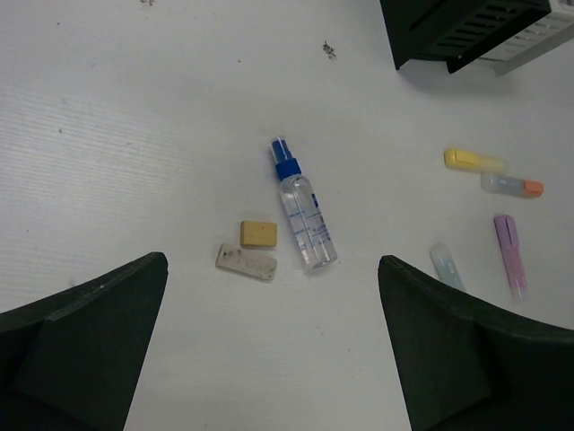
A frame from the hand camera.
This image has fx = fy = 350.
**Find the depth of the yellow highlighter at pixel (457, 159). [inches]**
Roughly 17.5 in from the viewpoint.

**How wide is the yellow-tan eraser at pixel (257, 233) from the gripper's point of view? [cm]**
I'd estimate 2.1 cm.

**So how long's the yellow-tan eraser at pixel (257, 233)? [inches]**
Estimated 1.3 in.

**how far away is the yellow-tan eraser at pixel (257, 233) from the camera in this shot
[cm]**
Roughly 32.3 cm.

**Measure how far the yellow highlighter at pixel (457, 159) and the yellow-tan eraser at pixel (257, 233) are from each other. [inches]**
approx 11.4 in

